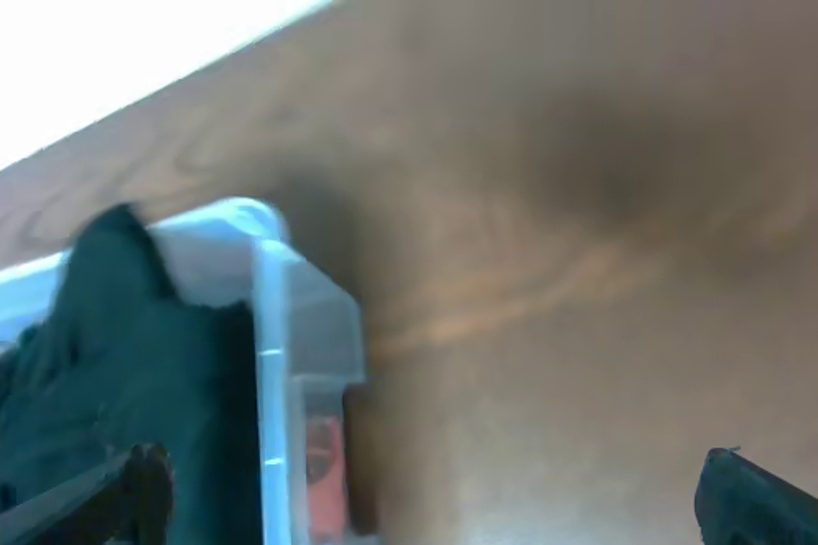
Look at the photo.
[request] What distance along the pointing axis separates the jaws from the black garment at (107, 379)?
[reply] 15.9 cm
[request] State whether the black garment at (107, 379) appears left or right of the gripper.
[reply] left
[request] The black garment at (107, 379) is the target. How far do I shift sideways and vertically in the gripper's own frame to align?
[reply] left by 17.0 cm / down by 8.3 cm
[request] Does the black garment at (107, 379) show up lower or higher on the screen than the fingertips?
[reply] higher
